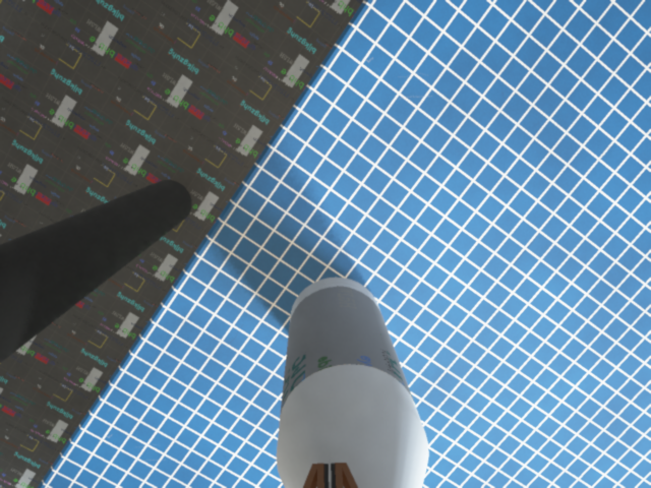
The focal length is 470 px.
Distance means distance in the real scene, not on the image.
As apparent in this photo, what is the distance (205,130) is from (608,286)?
31.00 inches

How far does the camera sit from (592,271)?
0.274 metres

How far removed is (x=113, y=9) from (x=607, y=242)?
904mm

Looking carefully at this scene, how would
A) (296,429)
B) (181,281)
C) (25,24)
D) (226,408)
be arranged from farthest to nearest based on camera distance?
(25,24) > (226,408) > (181,281) > (296,429)

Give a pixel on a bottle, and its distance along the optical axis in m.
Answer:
[347,393], 0.156 m

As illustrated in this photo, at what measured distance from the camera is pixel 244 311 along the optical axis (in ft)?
0.899

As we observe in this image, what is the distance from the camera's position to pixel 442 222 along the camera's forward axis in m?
0.264

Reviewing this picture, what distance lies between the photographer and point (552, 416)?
0.978 ft

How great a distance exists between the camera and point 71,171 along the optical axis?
0.923 metres

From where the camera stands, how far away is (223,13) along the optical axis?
2.823 feet

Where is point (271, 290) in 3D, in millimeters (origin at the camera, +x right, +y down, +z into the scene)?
(-31, 27, 271)

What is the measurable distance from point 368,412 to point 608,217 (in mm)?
198

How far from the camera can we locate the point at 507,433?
0.300m

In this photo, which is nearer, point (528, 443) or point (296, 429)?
point (296, 429)

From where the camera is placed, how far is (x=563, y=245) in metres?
0.270

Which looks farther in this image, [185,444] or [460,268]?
[185,444]

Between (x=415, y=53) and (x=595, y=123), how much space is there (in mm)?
105

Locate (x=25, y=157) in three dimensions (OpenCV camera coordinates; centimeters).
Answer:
(-58.0, -16.8, 91.4)
